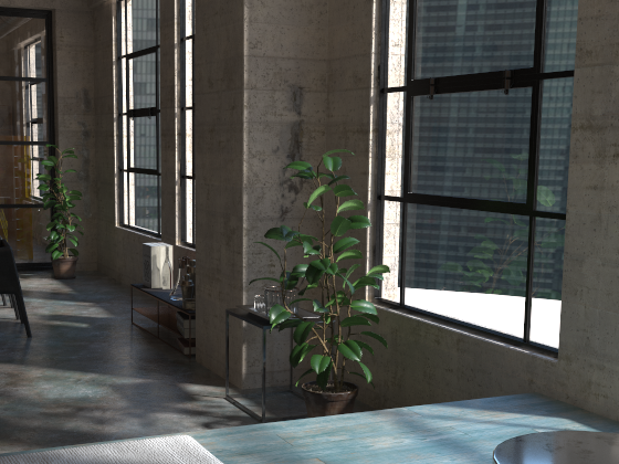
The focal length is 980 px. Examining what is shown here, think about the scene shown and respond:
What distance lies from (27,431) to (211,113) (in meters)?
2.49

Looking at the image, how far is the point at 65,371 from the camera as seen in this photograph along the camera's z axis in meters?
6.69

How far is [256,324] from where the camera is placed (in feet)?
18.2

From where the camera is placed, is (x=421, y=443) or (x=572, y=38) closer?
(x=421, y=443)

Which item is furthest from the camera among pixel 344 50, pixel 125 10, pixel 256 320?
pixel 125 10

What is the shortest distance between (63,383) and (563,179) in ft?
11.7

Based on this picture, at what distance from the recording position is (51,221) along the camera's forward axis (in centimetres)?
1214

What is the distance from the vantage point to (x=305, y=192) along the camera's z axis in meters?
6.35

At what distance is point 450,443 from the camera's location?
12.0 feet

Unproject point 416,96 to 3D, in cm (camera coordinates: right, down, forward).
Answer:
(59, -75, 552)

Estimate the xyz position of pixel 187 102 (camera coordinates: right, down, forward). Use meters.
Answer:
(-1.12, -1.18, 9.08)

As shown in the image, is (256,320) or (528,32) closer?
(528,32)

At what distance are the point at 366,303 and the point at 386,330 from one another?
460mm

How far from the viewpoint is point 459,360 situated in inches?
199

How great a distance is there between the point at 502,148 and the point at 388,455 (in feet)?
6.24

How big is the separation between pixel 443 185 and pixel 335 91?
1279mm

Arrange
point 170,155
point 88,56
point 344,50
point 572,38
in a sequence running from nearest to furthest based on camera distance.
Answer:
point 572,38 < point 344,50 < point 170,155 < point 88,56

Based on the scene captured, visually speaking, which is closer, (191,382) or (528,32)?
(528,32)

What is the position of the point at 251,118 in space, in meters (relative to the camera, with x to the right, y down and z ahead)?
(-0.36, -0.70, 6.15)

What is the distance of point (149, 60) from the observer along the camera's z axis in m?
10.1

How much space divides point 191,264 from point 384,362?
2314mm

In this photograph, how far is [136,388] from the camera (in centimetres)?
626

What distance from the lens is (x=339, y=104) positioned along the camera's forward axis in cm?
620
